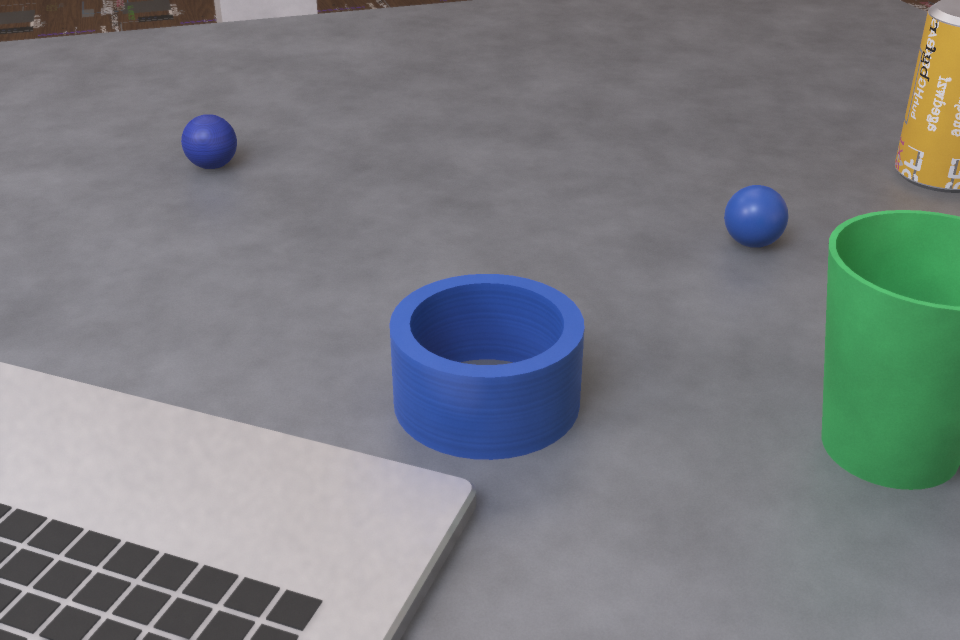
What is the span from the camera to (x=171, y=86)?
37.73 inches

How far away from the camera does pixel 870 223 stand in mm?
509

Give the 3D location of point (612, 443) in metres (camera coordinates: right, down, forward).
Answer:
(0.065, 0.060, 0.532)

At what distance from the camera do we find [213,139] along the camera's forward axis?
2.569ft

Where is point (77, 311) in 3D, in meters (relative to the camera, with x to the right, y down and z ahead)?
(-0.235, -0.005, 0.637)

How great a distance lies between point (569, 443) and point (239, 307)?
0.738 feet

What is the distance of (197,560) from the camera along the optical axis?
1.469ft

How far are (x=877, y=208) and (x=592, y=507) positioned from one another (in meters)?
0.378

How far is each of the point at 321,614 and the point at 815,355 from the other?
0.316m

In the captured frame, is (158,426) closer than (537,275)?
Yes

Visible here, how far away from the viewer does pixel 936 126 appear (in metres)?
0.752

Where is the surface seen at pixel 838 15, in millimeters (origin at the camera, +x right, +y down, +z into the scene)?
(374, -318, 1138)

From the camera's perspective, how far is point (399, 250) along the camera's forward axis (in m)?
0.701

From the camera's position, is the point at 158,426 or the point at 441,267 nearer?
the point at 158,426

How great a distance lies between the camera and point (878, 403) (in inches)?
18.87

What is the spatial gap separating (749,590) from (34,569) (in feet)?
0.958

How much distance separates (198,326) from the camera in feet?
2.044

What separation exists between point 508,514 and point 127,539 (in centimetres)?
16.4

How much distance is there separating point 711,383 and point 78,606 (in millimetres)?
326

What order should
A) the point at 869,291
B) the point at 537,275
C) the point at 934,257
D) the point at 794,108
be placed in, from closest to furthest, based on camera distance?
the point at 869,291 → the point at 934,257 → the point at 537,275 → the point at 794,108

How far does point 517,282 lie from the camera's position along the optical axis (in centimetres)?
56.9

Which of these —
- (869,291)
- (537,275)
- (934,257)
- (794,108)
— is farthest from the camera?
(794,108)
